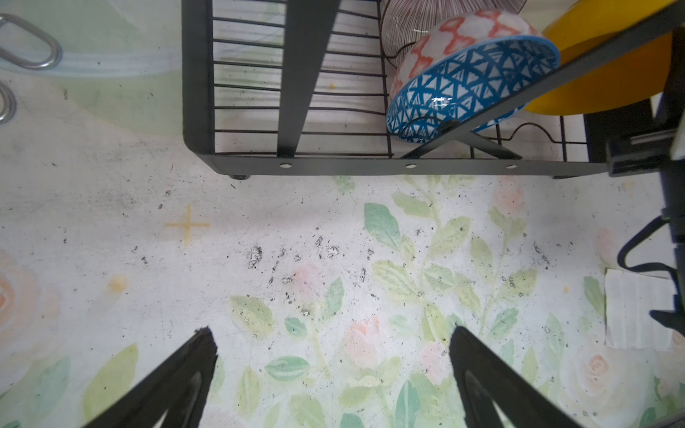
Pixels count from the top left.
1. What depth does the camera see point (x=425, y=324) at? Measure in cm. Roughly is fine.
24 cm
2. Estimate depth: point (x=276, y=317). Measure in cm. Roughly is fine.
21 cm
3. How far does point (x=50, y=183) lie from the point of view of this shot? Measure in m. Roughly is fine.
0.18 m
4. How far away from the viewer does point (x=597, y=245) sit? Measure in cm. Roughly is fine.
30 cm
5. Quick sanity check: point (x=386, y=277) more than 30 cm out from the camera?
nope
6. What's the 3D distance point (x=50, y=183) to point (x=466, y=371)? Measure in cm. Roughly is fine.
29 cm
